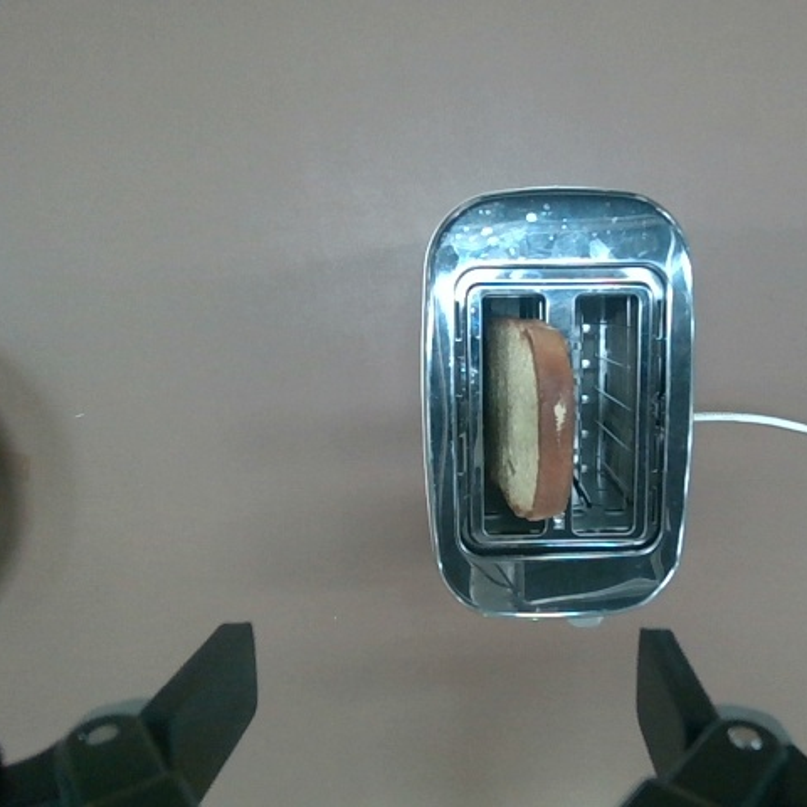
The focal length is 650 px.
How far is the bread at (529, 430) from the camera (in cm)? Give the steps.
Physical size ≈ 10.4 cm
Opposite edges: (529, 320), (529, 520)
Size in the image = 520 − 320 = 200 px
Distance from the camera = focal length × physical size / size in the image = 650 × 10.4 / 200 = 33.8 cm
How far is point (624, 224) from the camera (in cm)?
35.5
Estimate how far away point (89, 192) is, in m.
0.518
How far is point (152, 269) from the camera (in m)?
0.529
